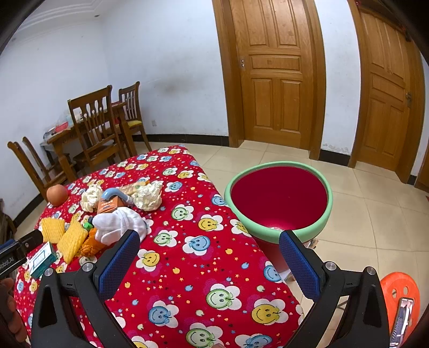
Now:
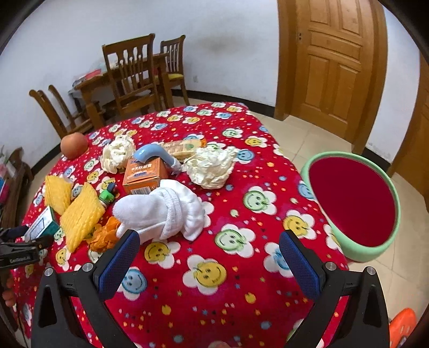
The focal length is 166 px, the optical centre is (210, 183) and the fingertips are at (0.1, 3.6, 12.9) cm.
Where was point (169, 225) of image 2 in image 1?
[122, 230]
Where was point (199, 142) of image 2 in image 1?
[144, 182]
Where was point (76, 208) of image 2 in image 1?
[68, 236]
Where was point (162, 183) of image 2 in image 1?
[118, 209]
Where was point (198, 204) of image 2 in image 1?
[140, 218]
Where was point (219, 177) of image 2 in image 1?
[152, 202]
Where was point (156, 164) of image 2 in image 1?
[115, 200]
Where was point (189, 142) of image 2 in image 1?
[137, 183]
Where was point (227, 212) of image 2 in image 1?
[161, 223]
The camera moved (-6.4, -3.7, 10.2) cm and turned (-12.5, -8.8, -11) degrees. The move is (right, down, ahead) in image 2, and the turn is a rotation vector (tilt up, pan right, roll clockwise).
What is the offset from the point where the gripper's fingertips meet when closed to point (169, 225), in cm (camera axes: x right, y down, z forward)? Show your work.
In image 1: (122, 230)
Lens distortion: too large to triangulate
Depth ≈ 12.8 cm
Right of the camera ≈ -3.4 cm
Down from the camera ≈ 3.4 cm
From the fingertips = (right, down, depth) - fingertips = (-3.4, 3.4, 12.8) - (0.1, 3.6, 12.9) = (-3.5, -0.2, -0.1) cm
If I closed now, would that point be between the fingertips? maybe
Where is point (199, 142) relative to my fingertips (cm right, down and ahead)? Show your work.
In image 1: (144, 182)
Lens distortion: too large to triangulate
Depth ≈ 24.4 cm
Right of the camera ≈ -1.7 cm
Down from the camera ≈ -6.2 cm
From the fingertips = (right, down, depth) - fingertips = (-1.7, -6.2, 24.4) - (0.1, 3.6, 12.9) = (-1.8, -9.8, 11.5) cm
If I closed now, would that point be between the fingertips? no
